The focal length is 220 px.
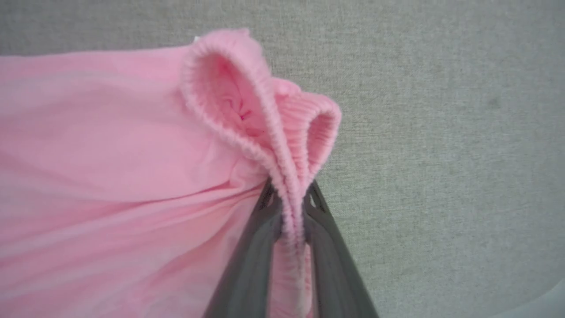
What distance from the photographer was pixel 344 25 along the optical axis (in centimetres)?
12.4

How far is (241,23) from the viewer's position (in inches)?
4.55

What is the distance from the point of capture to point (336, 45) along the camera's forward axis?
122mm

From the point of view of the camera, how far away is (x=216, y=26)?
11.4cm

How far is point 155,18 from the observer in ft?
0.36

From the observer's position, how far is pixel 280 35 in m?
0.12

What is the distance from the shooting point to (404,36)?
0.13 m

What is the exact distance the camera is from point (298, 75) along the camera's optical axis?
0.389 feet

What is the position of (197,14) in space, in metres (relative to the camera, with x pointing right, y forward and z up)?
(-0.044, 0.112, 0.075)

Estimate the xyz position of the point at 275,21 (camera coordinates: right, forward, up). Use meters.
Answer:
(-0.003, 0.118, 0.075)

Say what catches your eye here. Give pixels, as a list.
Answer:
- garment (111,176)
